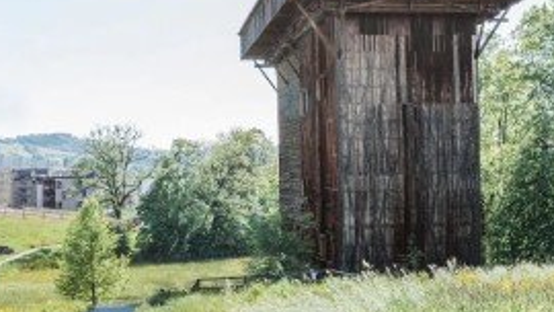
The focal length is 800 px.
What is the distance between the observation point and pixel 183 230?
67.1 meters

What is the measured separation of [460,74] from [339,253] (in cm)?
810

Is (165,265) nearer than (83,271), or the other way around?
(83,271)

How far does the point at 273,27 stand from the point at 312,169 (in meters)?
6.95

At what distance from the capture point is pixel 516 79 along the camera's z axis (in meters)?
39.3

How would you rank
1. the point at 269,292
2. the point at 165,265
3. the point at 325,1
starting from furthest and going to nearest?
the point at 165,265 > the point at 325,1 > the point at 269,292

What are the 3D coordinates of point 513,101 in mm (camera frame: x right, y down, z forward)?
(11838, -2705, 40401)

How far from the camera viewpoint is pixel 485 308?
10597mm

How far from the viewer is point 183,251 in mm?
66882

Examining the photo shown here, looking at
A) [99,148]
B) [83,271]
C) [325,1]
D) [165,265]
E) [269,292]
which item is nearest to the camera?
[269,292]

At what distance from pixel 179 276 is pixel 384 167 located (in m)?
29.1

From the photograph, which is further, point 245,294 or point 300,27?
point 300,27

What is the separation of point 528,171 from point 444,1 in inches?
383

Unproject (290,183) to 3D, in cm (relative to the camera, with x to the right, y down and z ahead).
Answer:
(62, 131, 3774)

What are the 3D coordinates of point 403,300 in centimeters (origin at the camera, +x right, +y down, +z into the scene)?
(200, 230, 1271)

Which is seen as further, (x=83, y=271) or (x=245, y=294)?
(x=83, y=271)

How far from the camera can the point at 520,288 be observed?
13499 mm

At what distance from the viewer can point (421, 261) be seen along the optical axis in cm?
2887

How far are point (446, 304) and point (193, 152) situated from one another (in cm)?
6011

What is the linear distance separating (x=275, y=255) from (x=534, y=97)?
15.2 meters

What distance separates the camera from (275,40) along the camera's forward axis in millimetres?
37716

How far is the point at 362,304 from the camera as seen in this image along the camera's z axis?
42.0 ft

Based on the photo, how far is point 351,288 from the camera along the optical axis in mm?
15589
